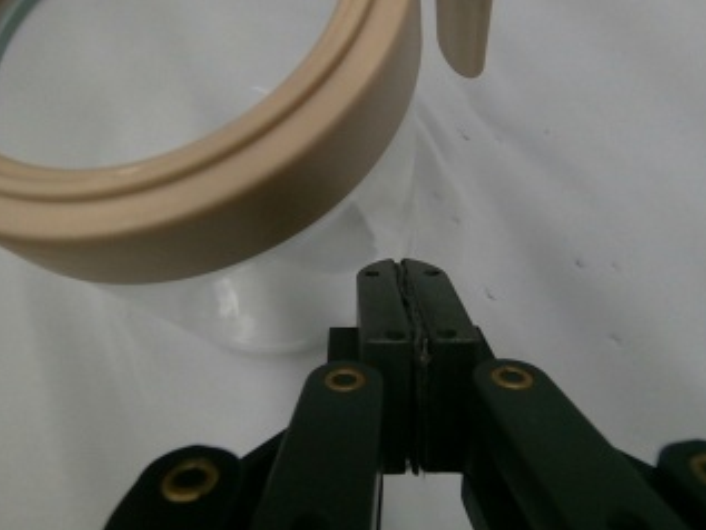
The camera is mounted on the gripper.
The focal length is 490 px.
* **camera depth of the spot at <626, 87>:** 15.7 centimeters
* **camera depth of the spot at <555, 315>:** 13.7 centimeters
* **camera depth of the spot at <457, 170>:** 15.5 centimeters
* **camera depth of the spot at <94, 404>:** 14.3 centimeters
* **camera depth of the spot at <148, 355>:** 14.6 centimeters
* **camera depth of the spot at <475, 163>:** 15.5 centimeters
